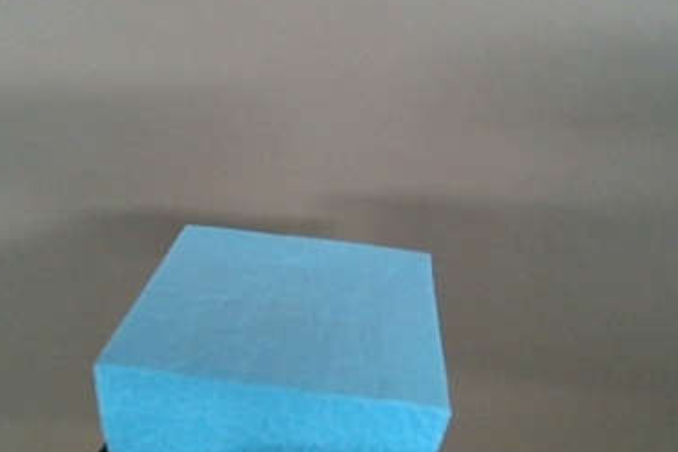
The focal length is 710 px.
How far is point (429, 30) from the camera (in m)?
0.209
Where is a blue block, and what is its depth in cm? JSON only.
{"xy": [272, 394], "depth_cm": 12.4}
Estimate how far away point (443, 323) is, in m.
0.234
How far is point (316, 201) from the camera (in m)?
0.222
